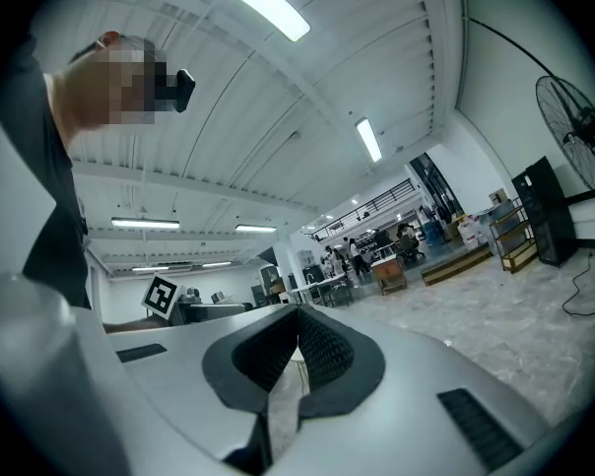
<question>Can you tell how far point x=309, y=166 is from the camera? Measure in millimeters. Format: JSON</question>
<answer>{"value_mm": 2634}</answer>
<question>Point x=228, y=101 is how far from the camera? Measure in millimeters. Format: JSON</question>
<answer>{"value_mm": 1120}</answer>
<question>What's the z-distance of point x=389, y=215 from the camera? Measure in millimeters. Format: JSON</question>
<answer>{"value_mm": 5614}</answer>
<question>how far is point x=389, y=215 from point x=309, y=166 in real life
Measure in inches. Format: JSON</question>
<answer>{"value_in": 186.0}</answer>
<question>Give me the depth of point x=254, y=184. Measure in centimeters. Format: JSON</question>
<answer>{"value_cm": 263.7}</answer>
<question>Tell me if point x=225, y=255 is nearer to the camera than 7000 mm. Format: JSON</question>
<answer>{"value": true}</answer>
